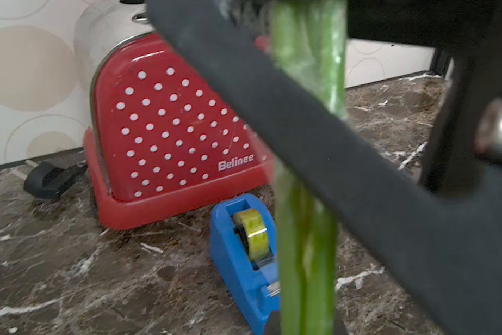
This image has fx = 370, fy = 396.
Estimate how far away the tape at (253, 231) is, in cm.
32.0
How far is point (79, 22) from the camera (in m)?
0.396
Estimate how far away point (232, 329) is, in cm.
31.7
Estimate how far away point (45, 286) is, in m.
0.333
